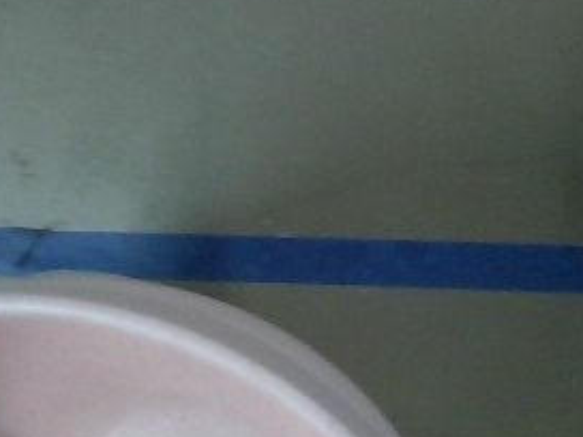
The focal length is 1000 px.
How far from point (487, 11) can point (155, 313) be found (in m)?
0.089

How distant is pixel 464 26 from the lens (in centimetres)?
19.1

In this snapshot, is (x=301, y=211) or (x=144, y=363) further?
(x=301, y=211)

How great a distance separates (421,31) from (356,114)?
0.067ft

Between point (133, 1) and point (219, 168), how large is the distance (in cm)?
3.6

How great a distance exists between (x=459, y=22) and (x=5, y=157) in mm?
97

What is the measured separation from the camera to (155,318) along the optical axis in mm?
145

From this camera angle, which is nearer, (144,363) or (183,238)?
(144,363)

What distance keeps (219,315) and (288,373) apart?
22 millimetres

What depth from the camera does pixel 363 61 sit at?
19.6 cm

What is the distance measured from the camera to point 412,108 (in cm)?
19.6

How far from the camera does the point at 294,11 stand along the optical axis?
19.7 cm

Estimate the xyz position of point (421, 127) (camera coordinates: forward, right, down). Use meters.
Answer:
(0.196, 0.026, -0.018)

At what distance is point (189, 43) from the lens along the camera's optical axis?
0.203 metres

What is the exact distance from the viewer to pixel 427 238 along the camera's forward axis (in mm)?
200

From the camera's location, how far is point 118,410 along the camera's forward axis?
18.4 cm

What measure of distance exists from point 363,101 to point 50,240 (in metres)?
0.073

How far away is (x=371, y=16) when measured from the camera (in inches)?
7.66

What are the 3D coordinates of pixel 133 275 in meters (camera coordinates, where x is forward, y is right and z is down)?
(0.214, -0.033, 0.012)

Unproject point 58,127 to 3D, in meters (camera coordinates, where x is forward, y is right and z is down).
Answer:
(0.211, -0.047, -0.018)

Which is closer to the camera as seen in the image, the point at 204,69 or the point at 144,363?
the point at 144,363
